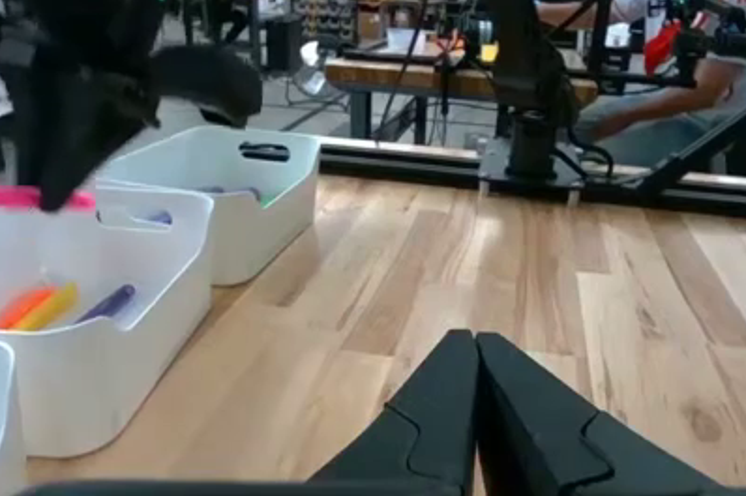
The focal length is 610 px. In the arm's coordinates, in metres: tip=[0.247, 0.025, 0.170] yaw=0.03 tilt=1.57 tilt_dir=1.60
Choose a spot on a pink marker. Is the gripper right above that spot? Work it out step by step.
Pink marker: pixel (19, 197)
Where the gripper would land: below the picture
Offset right in the picture ≈ -0.235 m
Offset up in the picture ≈ 0.227 m
Picture right, in the arm's axes = (cos(yaw), sin(yaw)) = (cos(0.03), sin(0.03)) = (1.000, 0.030)
Picture up, in the arm's axes = (-sin(yaw), cos(yaw)) = (-0.030, 1.000)
Move = offset right × picture right + offset up × picture up = -0.235 × (1.000, 0.030) + 0.227 × (-0.030, 1.000) = (-0.242, 0.220) m
Target = tip + move = (0.247, 0.025) + (-0.242, 0.220) = (0.005, 0.245) m
Length of the move = √((-0.242)² + 0.220²) = 0.327 m
Lined up (within 0.02 m)? 0.327 ≥ 0.02, so no
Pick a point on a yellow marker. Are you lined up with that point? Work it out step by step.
Yellow marker: pixel (44, 315)
Where the gripper would land: below the picture
Offset right in the picture ≈ -0.269 m
Offset up in the picture ≈ 0.280 m
Picture right, in the arm's axes = (cos(yaw), sin(yaw)) = (cos(0.03), sin(0.03)) = (1.000, 0.030)
Picture up, in the arm's axes = (-sin(yaw), cos(yaw)) = (-0.030, 1.000)
Move = offset right × picture right + offset up × picture up = -0.269 × (1.000, 0.030) + 0.280 × (-0.030, 1.000) = (-0.277, 0.272) m
Target = tip + move = (0.247, 0.025) + (-0.277, 0.272) = (-0.030, 0.297) m
Length of the move = √((-0.277)² + 0.272²) = 0.388 m
Lined up (within 0.02 m)? 0.388 ≥ 0.02, so no
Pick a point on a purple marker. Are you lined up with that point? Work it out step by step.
Purple marker: pixel (115, 302)
Where the gripper would land: below the picture
Offset right in the picture ≈ -0.233 m
Offset up in the picture ≈ 0.306 m
Picture right, in the arm's axes = (cos(yaw), sin(yaw)) = (cos(0.03), sin(0.03)) = (1.000, 0.030)
Picture up, in the arm's axes = (-sin(yaw), cos(yaw)) = (-0.030, 1.000)
Move = offset right × picture right + offset up × picture up = -0.233 × (1.000, 0.030) + 0.306 × (-0.030, 1.000) = (-0.242, 0.299) m
Target = tip + move = (0.247, 0.025) + (-0.242, 0.299) = (0.005, 0.324) m
Length of the move = √((-0.242)² + 0.299²) = 0.385 m
Lined up (within 0.02 m)? 0.385 ≥ 0.02, so no
